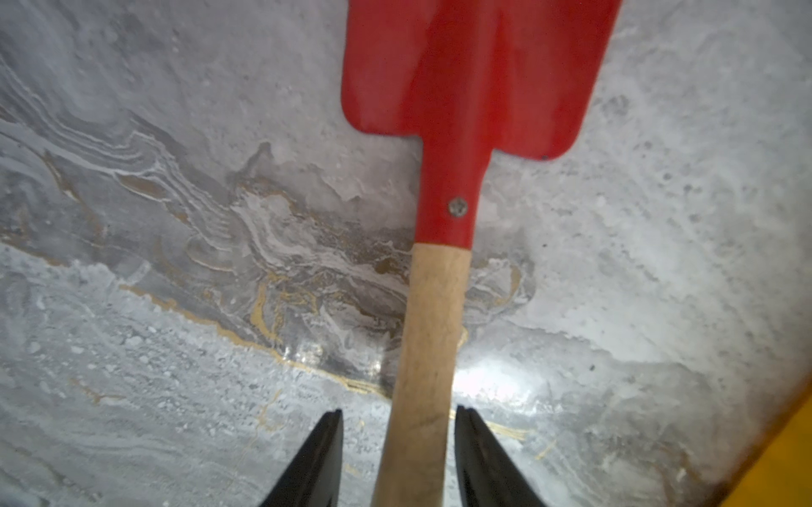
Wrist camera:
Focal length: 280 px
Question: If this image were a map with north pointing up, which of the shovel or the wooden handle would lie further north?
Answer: the shovel

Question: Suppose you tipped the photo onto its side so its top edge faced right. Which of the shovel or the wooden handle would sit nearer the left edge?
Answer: the wooden handle

